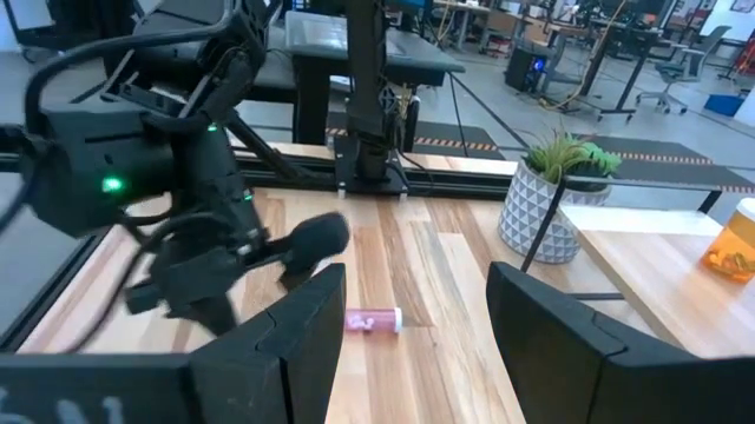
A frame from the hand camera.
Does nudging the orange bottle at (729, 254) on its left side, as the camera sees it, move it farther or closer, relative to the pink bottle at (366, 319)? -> farther
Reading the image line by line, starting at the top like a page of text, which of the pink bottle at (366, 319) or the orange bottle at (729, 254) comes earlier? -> the orange bottle
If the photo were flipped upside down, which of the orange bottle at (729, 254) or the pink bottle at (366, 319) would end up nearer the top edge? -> the pink bottle
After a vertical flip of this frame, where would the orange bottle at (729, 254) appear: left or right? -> right
